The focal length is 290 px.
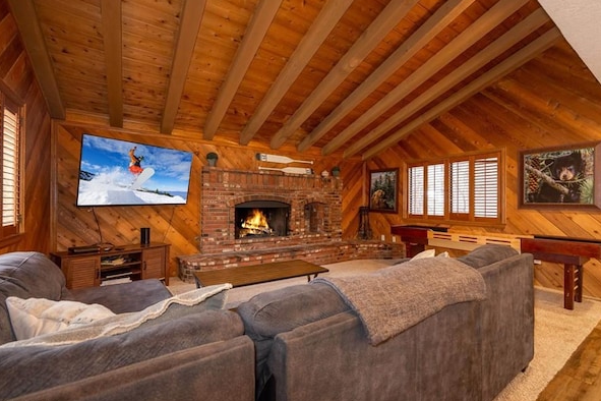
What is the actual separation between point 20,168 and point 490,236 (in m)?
5.55

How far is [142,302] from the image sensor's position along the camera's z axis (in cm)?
221

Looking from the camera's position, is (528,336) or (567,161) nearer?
(528,336)

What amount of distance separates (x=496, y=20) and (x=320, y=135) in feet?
9.45

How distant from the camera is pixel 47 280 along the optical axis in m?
1.92

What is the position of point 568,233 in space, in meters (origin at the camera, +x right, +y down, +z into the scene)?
(3.71, 0.46, 4.00)

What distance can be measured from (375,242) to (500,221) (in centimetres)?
226

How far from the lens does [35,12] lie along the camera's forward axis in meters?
2.52

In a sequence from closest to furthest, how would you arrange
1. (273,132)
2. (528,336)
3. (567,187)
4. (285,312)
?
1. (285,312)
2. (528,336)
3. (567,187)
4. (273,132)

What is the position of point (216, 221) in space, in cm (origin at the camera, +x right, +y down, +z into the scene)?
(-141, 35, 491)

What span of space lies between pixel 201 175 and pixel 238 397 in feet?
14.2

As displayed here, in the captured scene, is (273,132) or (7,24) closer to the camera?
(7,24)

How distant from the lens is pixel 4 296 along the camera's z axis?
1359mm

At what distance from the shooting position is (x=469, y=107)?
16.5ft

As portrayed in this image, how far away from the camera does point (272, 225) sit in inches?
231

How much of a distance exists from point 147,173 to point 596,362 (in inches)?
202

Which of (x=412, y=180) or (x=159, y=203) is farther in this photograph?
(x=412, y=180)

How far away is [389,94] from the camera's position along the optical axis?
444 centimetres

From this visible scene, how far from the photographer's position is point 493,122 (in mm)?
4732

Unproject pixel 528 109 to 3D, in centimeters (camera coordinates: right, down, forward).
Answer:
(344, -137, 437)

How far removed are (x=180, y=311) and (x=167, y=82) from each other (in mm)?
3496

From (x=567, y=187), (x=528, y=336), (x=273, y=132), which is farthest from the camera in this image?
(x=273, y=132)

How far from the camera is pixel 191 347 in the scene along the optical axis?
89cm
